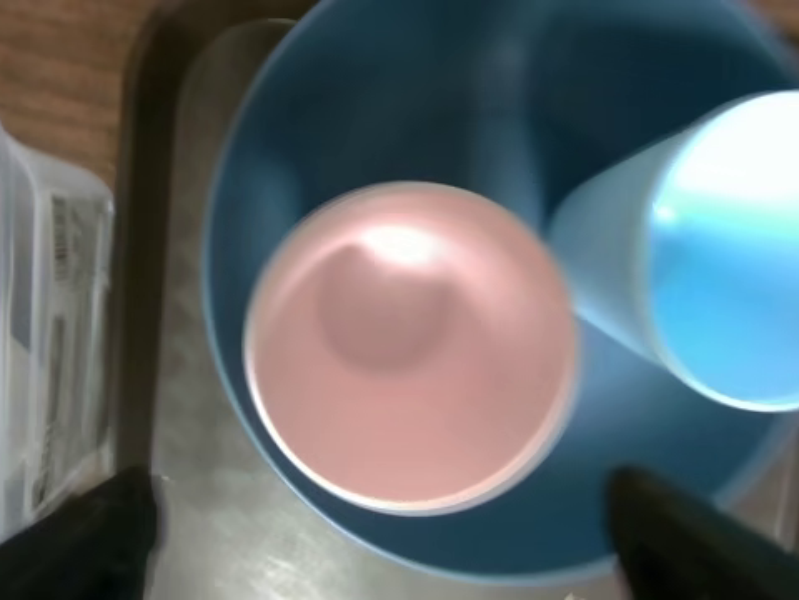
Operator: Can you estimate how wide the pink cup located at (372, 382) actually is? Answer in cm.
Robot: Somewhere near 7.5cm.
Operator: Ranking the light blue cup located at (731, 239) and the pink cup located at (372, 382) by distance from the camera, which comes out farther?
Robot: That's the light blue cup.
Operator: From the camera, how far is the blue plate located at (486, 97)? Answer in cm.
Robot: Its depth is about 20.3cm.
